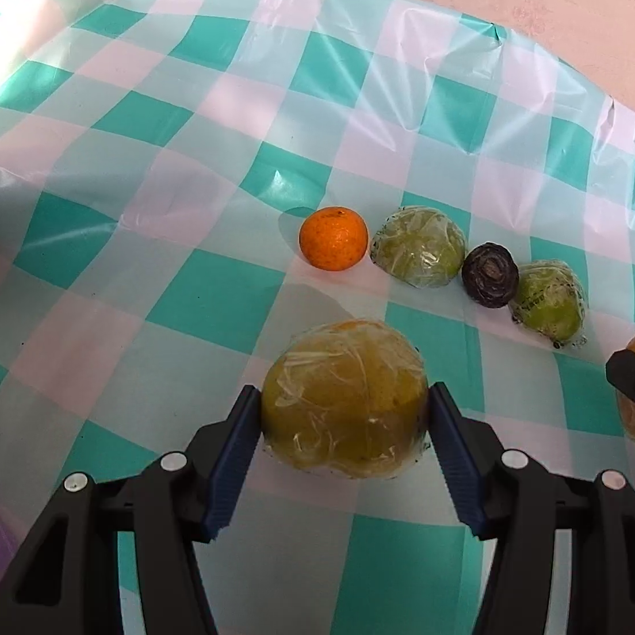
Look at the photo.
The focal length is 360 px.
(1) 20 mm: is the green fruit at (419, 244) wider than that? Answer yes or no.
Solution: Yes
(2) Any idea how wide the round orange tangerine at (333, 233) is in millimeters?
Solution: Something like 37 mm.
